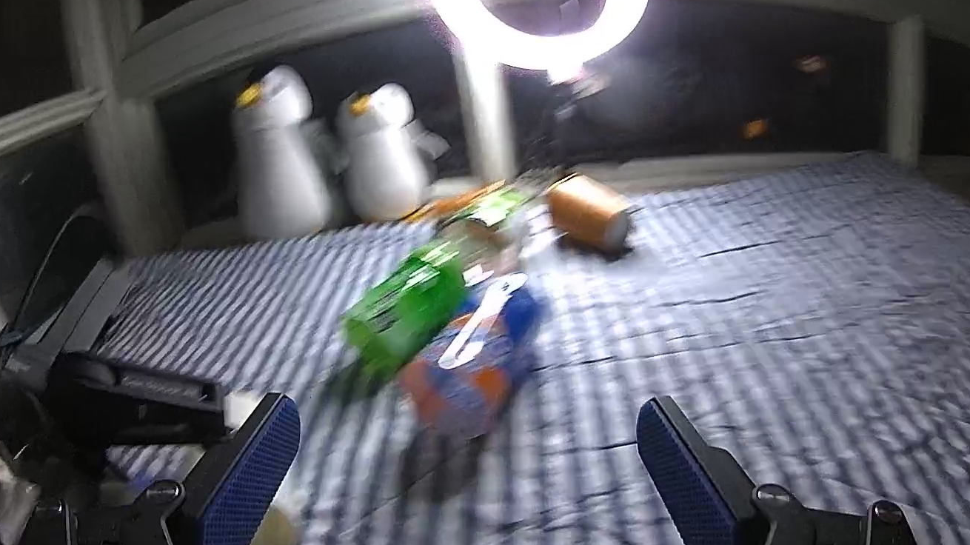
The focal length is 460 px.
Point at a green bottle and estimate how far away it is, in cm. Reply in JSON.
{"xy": [409, 308], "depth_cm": 37.7}
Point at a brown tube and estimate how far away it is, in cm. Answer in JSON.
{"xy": [589, 211], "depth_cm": 48.0}
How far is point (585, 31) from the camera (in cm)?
51.6
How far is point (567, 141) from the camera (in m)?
0.623
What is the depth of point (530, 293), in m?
0.355
